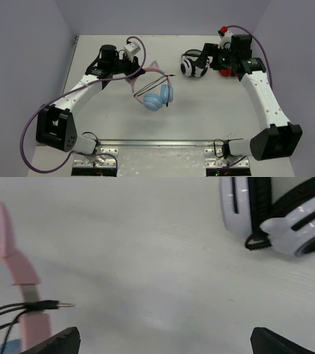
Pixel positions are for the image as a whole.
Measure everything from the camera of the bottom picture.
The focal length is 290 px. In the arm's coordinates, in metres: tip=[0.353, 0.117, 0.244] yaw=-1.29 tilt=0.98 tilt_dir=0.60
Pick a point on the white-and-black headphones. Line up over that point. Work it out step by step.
White-and-black headphones: at (305, 195)
Spot straight below the gripper: (249, 315)
Error right in the picture: about 0.070 m
Error up in the picture: about 0.113 m
Picture right, in the arm's axes = (cos(yaw), sin(yaw)) = (cos(-1.29), sin(-1.29)) = (0.277, -0.961)
Picture up, in the arm's axes = (-sin(yaw), cos(yaw)) = (0.961, 0.277)
Move = error right * picture right + error up * picture up = 0.070 * (0.277, -0.961) + 0.113 * (0.961, 0.277) = (0.128, -0.036) m
Target = tip + move = (0.353, 0.117) + (0.128, -0.036) = (0.481, 0.081) m
Distance to move = sqrt(0.128^2 + (-0.036)^2) = 0.133 m
Lined up before moving (within 0.02 m)? 0.133 >= 0.02, so no
